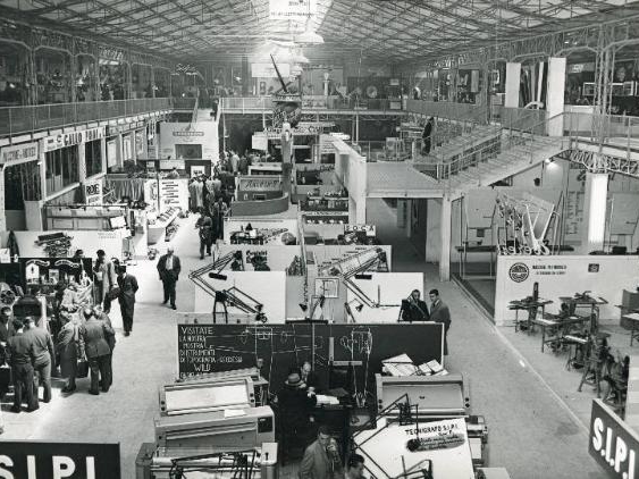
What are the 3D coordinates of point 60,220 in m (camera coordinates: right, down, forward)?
(-7.96, -0.58, 23.82)

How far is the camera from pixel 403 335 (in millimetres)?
11694

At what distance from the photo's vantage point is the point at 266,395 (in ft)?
33.5

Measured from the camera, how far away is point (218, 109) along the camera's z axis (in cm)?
4763

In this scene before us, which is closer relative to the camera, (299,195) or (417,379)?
(417,379)

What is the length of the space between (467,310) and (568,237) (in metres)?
7.43

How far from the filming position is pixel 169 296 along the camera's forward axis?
60.9ft

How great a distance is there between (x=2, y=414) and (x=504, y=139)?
1797 centimetres

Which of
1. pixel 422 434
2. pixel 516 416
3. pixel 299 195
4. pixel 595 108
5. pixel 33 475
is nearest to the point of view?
pixel 33 475

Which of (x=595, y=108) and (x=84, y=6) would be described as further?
(x=84, y=6)

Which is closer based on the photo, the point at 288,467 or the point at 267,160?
the point at 288,467

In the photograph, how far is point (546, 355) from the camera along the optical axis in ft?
49.0

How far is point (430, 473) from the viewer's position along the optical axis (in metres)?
7.57

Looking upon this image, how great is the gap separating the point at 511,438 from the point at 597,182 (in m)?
10.4

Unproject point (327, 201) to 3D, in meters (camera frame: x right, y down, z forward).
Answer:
(0.25, -1.19, 24.20)

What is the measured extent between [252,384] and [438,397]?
2.24 metres

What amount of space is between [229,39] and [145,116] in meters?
11.8

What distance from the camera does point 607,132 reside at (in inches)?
739

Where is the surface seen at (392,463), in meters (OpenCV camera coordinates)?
(0.75, 2.32, 8.02)

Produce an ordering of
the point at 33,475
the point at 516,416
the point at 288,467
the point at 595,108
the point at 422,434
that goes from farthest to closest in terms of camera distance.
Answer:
the point at 595,108, the point at 516,416, the point at 288,467, the point at 422,434, the point at 33,475

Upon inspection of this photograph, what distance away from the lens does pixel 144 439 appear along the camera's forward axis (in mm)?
11080

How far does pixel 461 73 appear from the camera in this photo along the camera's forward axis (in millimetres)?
38870

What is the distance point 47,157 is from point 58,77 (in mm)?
7902
